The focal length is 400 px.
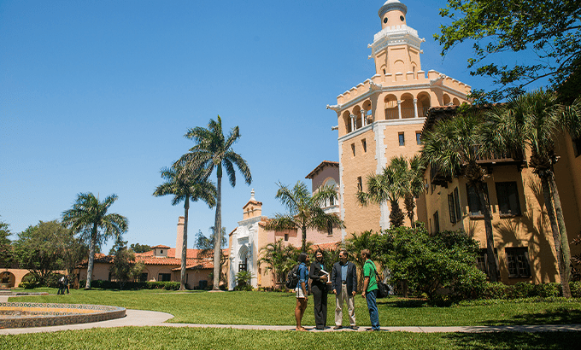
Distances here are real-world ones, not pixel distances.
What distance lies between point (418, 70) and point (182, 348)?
37810mm

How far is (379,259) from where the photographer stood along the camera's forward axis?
24.2 m

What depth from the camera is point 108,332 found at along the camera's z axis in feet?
26.8

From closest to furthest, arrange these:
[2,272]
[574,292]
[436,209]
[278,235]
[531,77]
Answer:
[531,77] → [574,292] → [436,209] → [278,235] → [2,272]

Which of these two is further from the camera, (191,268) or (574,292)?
(191,268)

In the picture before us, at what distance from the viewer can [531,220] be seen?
19.6 metres

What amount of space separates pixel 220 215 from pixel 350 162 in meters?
13.8

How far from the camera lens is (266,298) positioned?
24188mm

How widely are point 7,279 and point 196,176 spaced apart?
3607 centimetres

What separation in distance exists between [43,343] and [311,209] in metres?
22.4

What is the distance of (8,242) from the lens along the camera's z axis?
5159 cm

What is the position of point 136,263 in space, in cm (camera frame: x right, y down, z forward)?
(-1904, 1092, 4944)

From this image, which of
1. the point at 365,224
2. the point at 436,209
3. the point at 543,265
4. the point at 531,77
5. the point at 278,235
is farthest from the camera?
the point at 278,235

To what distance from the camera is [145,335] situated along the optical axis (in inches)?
308

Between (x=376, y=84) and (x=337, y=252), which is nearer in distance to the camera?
(x=337, y=252)

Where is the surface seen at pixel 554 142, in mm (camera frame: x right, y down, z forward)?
(13660, -1699, 20688)

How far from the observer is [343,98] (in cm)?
3991

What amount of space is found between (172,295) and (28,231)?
39.4 m

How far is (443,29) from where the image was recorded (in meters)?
10.6

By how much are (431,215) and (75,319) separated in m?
24.8

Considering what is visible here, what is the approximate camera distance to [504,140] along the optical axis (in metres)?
16.1

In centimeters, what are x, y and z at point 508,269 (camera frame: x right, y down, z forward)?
(1056, 457, 1938)

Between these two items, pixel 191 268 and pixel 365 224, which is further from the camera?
pixel 191 268
